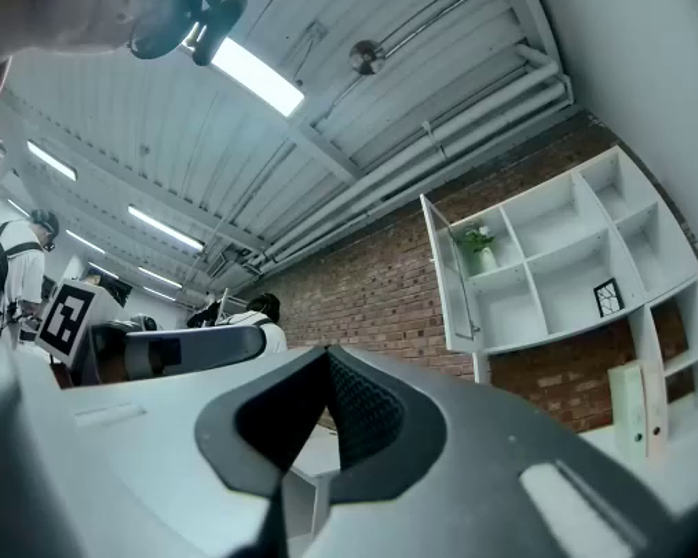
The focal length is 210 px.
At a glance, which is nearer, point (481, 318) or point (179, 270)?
point (481, 318)

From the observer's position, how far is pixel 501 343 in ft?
2.937

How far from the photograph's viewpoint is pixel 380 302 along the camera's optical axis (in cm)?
161.0

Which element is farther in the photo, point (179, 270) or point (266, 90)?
point (179, 270)

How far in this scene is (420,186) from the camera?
1.535 m

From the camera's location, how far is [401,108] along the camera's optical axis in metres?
1.278

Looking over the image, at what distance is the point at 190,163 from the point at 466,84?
107.82 inches

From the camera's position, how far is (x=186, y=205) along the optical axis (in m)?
2.243

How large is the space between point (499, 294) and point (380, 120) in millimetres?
1504

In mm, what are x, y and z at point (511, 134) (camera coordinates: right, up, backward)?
(1145, 936, -1026)

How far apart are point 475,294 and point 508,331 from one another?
9.77 inches

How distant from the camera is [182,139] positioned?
1.421 m

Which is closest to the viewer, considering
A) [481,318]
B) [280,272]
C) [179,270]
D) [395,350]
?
[481,318]

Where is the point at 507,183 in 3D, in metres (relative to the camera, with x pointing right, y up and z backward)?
(1.084, 0.599, -1.137)

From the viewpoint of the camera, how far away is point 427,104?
4.015 ft

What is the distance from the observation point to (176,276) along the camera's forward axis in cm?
446.1

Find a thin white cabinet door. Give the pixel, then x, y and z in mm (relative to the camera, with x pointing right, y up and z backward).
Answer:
[448,277], at (374, -1, -755)

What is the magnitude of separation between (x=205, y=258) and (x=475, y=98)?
4808mm
